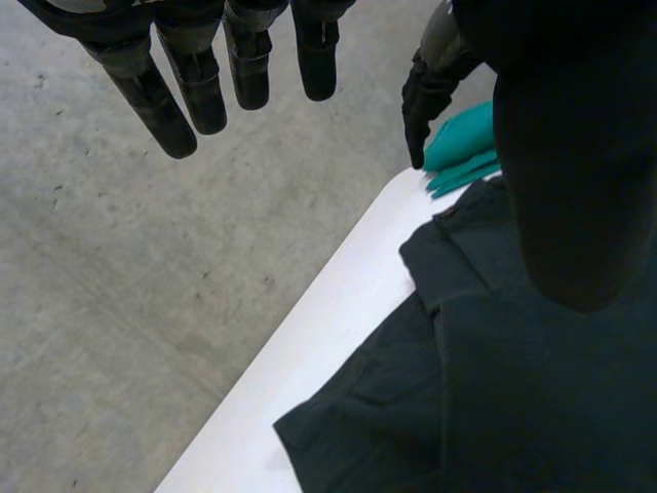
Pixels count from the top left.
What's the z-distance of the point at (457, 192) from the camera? 61.5 centimetres
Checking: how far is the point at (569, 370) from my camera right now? 26.5 centimetres
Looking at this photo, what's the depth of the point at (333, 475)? 32.1 centimetres
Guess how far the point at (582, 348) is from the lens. 27.3 centimetres
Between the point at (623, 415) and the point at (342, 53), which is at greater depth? the point at (342, 53)
